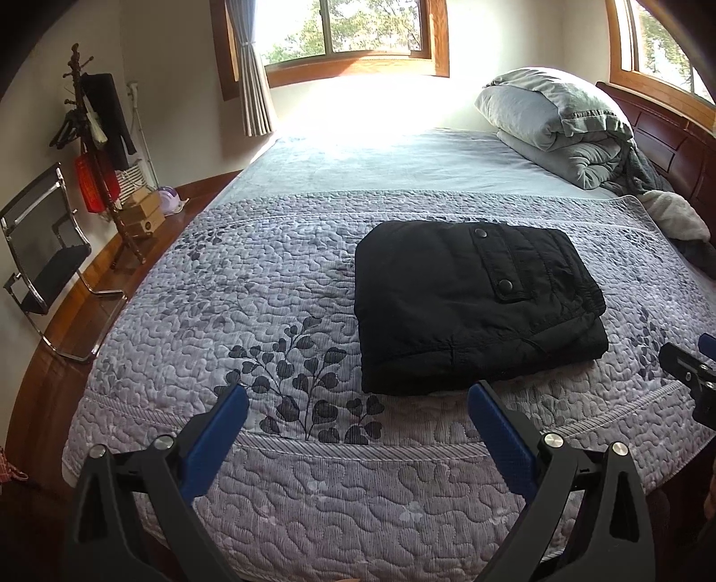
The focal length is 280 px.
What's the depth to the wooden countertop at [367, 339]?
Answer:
This photo doesn't show any wooden countertop.
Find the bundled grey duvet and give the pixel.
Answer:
[560, 121]
